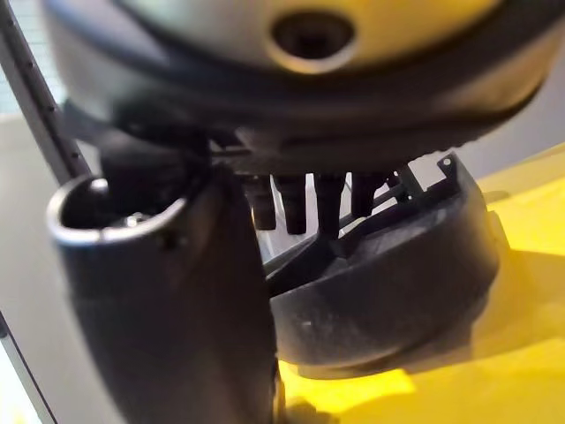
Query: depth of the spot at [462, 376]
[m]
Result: roughly 0.088 meters
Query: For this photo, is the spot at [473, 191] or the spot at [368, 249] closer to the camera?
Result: the spot at [473, 191]
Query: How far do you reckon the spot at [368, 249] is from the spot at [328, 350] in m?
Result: roughly 0.082 meters
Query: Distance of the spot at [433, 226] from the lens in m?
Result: roughly 0.103 meters
